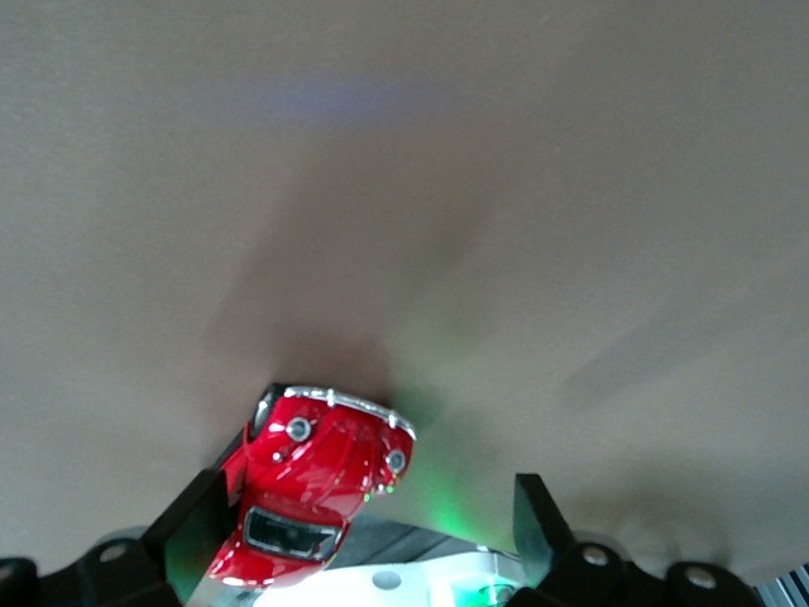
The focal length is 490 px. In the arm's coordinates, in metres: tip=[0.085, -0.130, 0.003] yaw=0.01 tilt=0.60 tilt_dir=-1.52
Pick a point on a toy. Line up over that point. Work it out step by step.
Toy: pixel (317, 486)
Where the gripper would land: (375, 442)
Error right in the picture ≈ -0.016 m
Error up in the picture ≈ 0.023 m (measured parallel to the ground, though from here the point appears below the landing spot)
Picture right, in the arm's axes = (cos(yaw), sin(yaw)) = (cos(0.01), sin(0.01)) = (1.000, 0.010)
Picture up, in the arm's axes = (-sin(yaw), cos(yaw)) = (-0.010, 1.000)
Move = error right × picture right + error up × picture up = -0.016 × (1.000, 0.010) + 0.023 × (-0.010, 1.000) = (-0.016, 0.023) m
Target = tip + move = (0.085, -0.130) + (-0.016, 0.023) = (0.069, -0.107) m
Distance to move = √((-0.016)² + 0.023²) = 0.028 m
Lined up before moving (within 0.02 m)? 0.028 ≥ 0.02, so no
